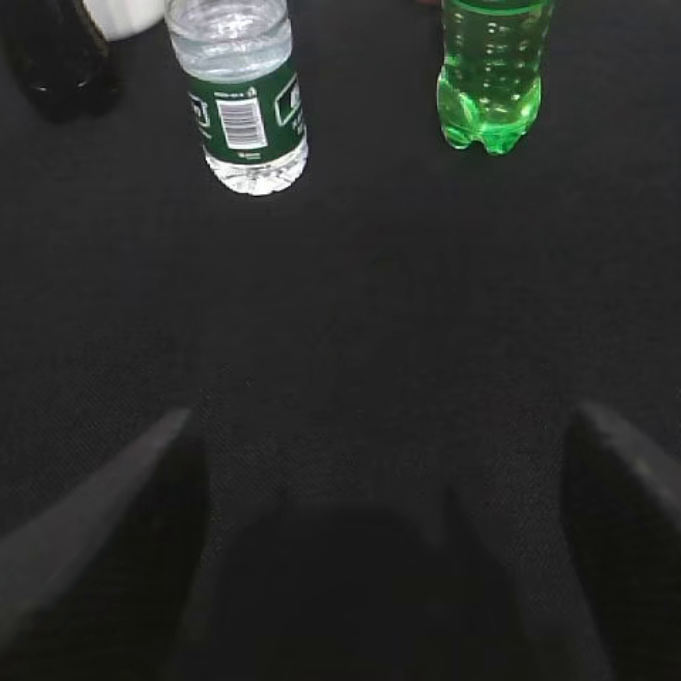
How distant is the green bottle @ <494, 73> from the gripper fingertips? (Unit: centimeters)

29 cm

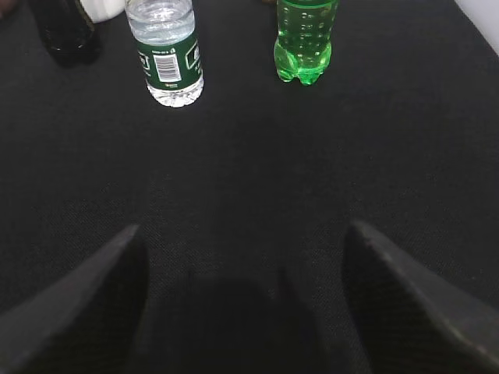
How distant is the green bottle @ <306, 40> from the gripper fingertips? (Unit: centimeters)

30 cm

